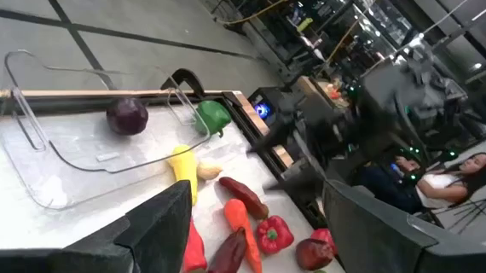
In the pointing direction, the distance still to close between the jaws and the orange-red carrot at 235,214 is 34.9 centimeters.
